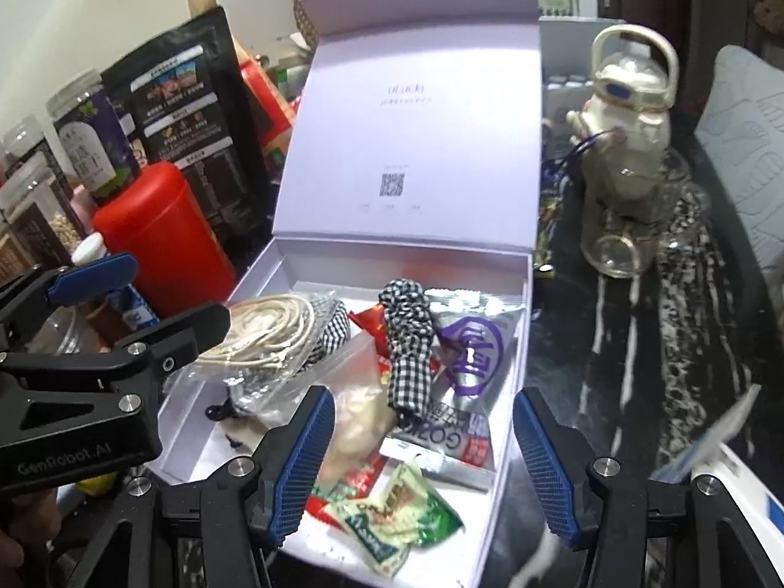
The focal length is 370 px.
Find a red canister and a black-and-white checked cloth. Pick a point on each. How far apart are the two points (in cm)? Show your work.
Red canister: at (155, 219), depth ≈ 24.1 cm
Black-and-white checked cloth: at (402, 298), depth ≈ 24.1 cm
Gap across the image ≈ 21.6 cm
Depth gap = 24.1 − 24.1 = 0.0 cm
Total distance = √(gap across the image² + depth gap²) = √(21.6² + 0.0²) = 21.6 cm
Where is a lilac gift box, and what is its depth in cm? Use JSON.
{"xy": [416, 151], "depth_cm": 27.7}
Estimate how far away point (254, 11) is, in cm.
47.9
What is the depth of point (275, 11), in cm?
52.3
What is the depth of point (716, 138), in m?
0.463
